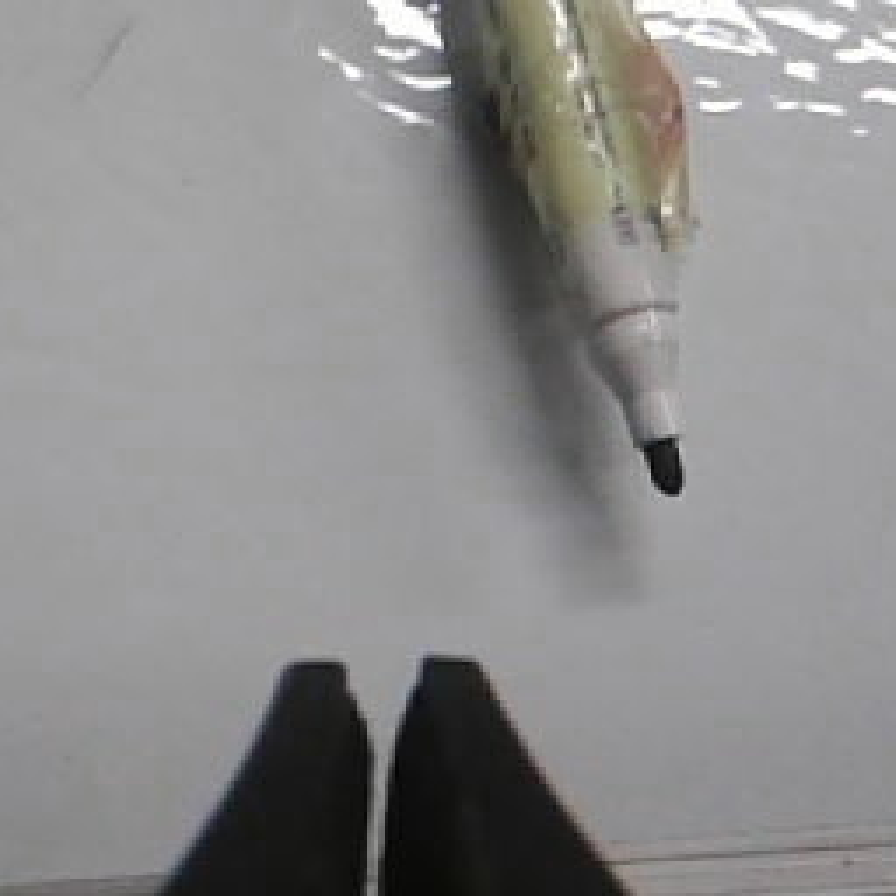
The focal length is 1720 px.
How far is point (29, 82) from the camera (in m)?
0.275
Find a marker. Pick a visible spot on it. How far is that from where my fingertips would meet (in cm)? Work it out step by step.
Where the fingertips would meet: at (374, 785), depth: about 11.6 cm
Marker: at (582, 92), depth: about 24.9 cm
Ahead = object depth - fingertip depth = 24.9 - 11.6 = 13.3 cm
Right of the fingertips: about 3.0 cm
Down from the fingertips: about -6.2 cm
Straight-line distance = sqrt(ahead^2 + right^2 + down^2) = sqrt(13.3^2 + 3.0^2 + (-6.2)^2) = 15.0 cm
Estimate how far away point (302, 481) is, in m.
0.256
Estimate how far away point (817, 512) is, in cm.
25.7
